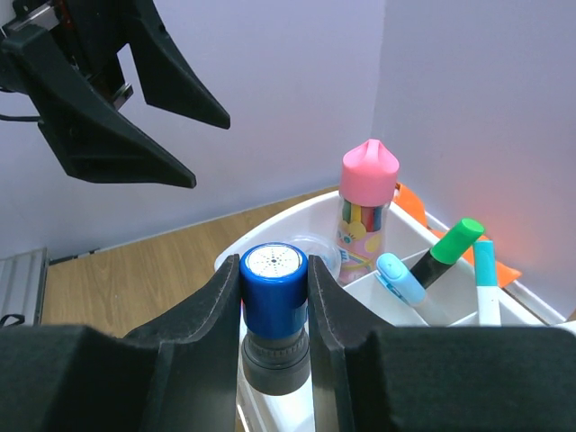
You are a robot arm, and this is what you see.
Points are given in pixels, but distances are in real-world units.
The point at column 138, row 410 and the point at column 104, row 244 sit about 775 mm from each other.
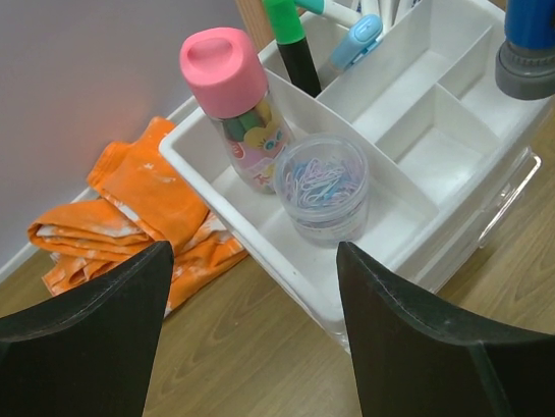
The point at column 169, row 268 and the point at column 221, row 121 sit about 114 mm from each other.
